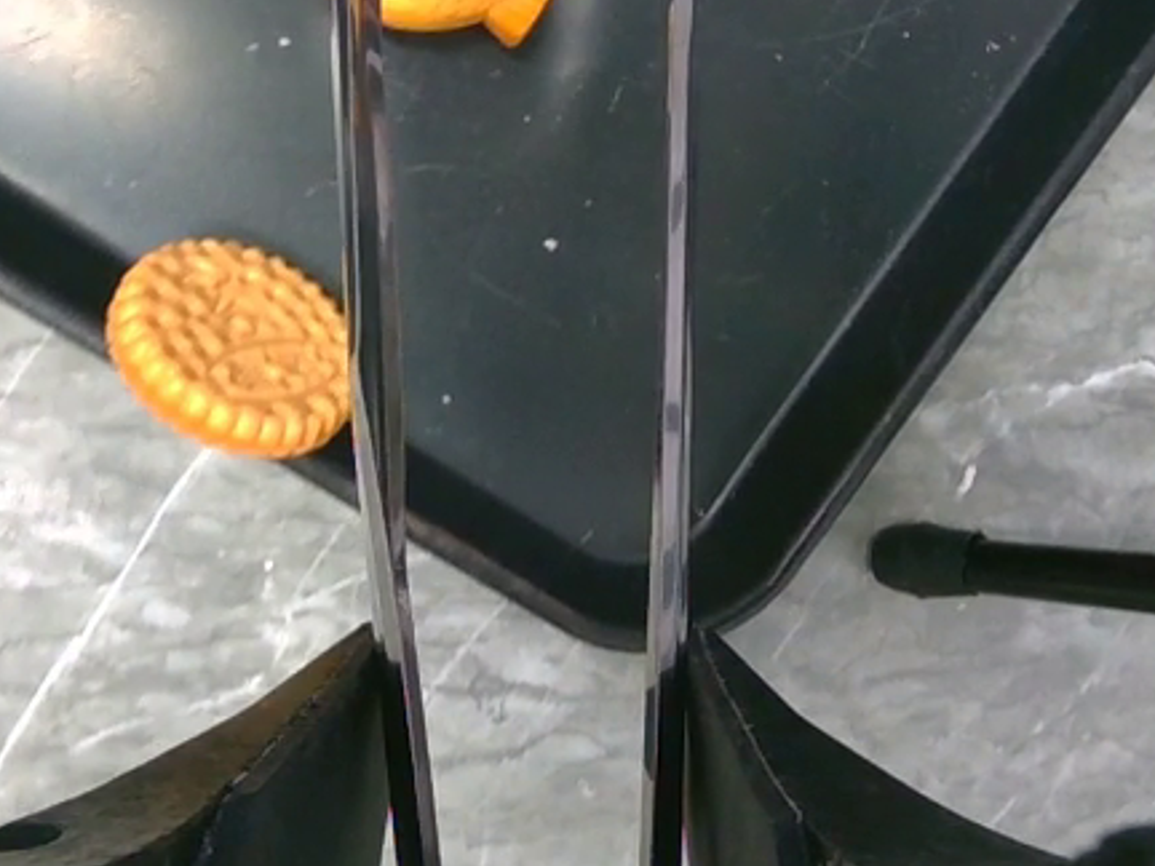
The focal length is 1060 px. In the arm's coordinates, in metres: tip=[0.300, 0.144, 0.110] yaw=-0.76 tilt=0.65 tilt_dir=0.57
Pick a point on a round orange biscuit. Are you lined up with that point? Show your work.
Round orange biscuit: at (223, 335)
Where the gripper would land if it went straight down: (479, 500)
Gap right in the image ≈ -0.049 m
Gap up in the image ≈ 0.039 m
Image right, in the arm's axes = (cos(yaw), sin(yaw)) = (cos(-0.76), sin(-0.76)) = (0.725, -0.689)
Image up, in the arm's axes = (-sin(yaw), cos(yaw)) = (0.689, 0.725)
Move = gap right × image right + gap up × image up = -0.049 × (0.725, -0.689) + 0.039 × (0.689, 0.725) = (-0.009, 0.062) m
Target = tip + move = (0.300, 0.144) + (-0.009, 0.062) = (0.291, 0.206) m
Length of the move = √((-0.009)² + 0.062²) = 0.063 m
Lined up (within 0.02 m)? 0.063 ≥ 0.02, so no
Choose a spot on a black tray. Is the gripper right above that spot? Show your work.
Black tray: at (52, 81)
Where the gripper would land if it went straight down: (479, 500)
Gap right in the image ≈ -0.081 m
Gap up in the image ≈ 0.087 m
Image right, in the arm's axes = (cos(yaw), sin(yaw)) = (cos(-0.76), sin(-0.76)) = (0.725, -0.689)
Image up, in the arm's axes = (-sin(yaw), cos(yaw)) = (0.689, 0.725)
Move = gap right × image right + gap up × image up = -0.081 × (0.725, -0.689) + 0.087 × (0.689, 0.725) = (0.001, 0.119) m
Target = tip + move = (0.300, 0.144) + (0.001, 0.119) = (0.301, 0.263) m
Length of the move = √(0.001² + 0.119²) = 0.119 m
Lined up (within 0.02 m)? 0.119 ≥ 0.02, so no
